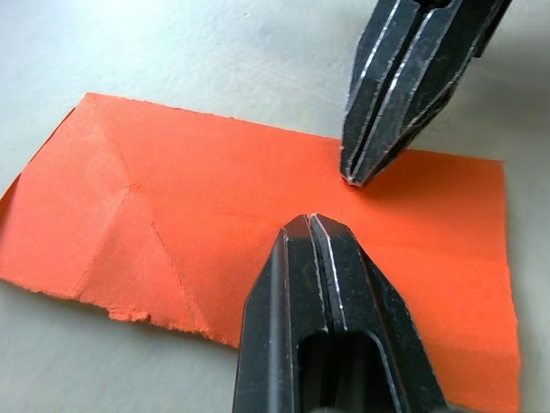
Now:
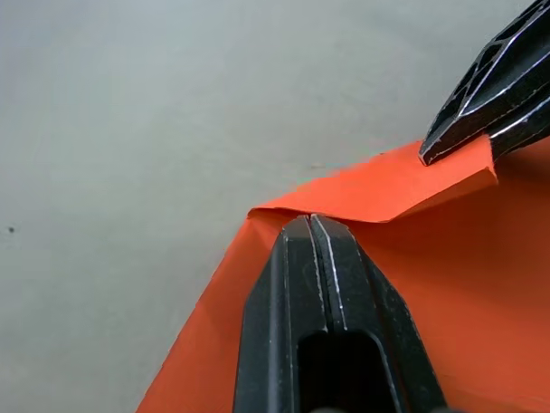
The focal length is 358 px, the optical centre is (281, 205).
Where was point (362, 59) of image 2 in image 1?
[293, 35]
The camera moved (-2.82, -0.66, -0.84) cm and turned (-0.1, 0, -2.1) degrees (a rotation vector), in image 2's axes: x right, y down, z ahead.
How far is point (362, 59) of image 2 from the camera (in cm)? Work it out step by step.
Match in image 1: (293, 35)
Lens distortion: small
With the camera's turn undone = (293, 35) rotated by (0.1, 0, 2.1) degrees = (299, 35)
Disparity in x = 299 - 362 = -63 px
Pixels from centre = 299 - 281 = 18 px
Depth = (focal length * move right - pixels from centre * move ahead) / disparity = (358 * (-2.82) - 18 * (-0.84)) / (-63) = (-1009.56 - (-15.12)) / (-63) = -994.44 / (-63) = 15.8 cm
